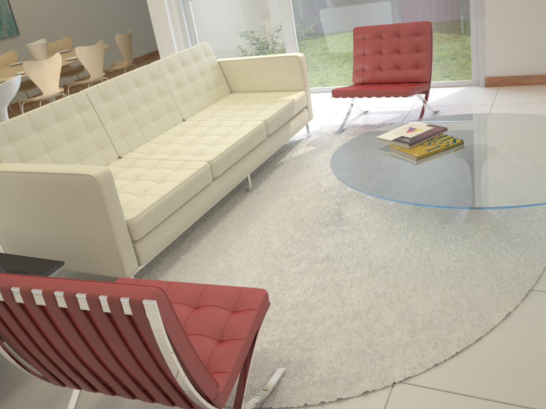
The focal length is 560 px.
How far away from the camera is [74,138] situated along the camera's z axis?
3462mm

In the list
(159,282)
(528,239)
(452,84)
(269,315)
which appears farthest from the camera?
(452,84)

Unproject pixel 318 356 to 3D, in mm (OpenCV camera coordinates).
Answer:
(185, 624, 2320)

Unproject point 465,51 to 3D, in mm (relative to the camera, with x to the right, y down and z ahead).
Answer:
(1886, -1507, 5408)

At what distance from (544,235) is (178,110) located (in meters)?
2.73

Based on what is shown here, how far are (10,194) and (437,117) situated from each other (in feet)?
8.49

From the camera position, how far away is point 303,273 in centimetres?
291

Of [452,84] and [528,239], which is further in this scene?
[452,84]

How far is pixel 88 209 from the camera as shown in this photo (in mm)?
2724

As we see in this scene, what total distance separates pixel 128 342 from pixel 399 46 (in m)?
3.91

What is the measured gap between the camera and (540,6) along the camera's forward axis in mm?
4908

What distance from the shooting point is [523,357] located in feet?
7.03

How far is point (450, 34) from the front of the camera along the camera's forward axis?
5394mm

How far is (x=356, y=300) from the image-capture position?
262cm

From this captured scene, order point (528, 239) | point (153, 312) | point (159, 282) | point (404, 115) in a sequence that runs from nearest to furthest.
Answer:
1. point (153, 312)
2. point (159, 282)
3. point (528, 239)
4. point (404, 115)

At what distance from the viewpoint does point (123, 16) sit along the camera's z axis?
33.5 ft

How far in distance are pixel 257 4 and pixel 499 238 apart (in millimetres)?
4232

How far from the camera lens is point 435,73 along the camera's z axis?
5.63 meters

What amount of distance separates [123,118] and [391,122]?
2.35m

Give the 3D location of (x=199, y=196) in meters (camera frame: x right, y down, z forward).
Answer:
(-0.44, -0.05, 3.35)

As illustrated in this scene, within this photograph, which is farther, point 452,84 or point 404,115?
point 452,84

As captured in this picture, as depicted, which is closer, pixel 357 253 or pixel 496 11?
pixel 357 253

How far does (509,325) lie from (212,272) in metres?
1.49
